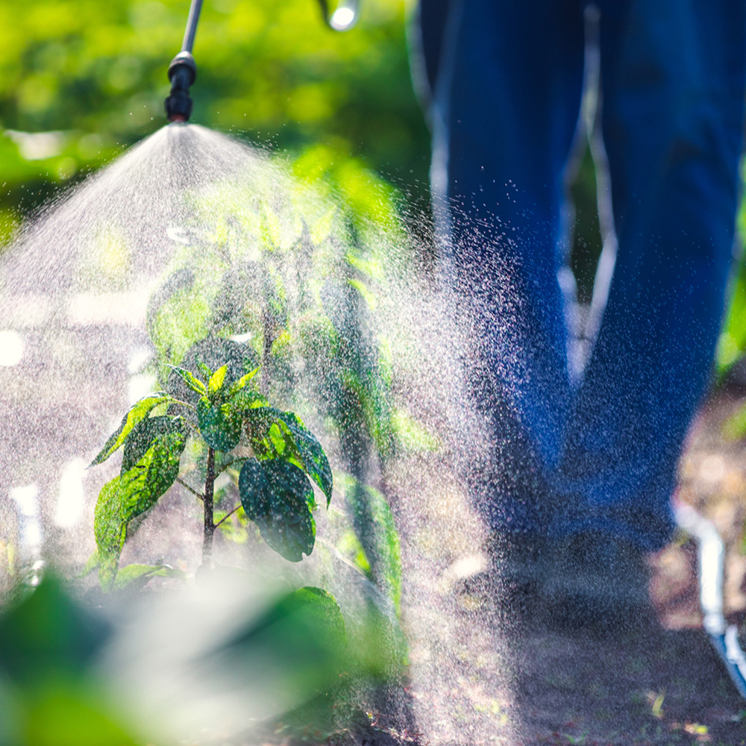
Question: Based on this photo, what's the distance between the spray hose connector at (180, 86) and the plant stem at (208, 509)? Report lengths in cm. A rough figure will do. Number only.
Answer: 43

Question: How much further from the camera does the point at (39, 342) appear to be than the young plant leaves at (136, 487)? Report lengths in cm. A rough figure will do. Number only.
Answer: 25

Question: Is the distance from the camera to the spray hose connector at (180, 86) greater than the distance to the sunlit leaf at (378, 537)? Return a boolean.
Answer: True

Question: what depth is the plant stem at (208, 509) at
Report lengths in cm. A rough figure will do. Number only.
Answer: 79

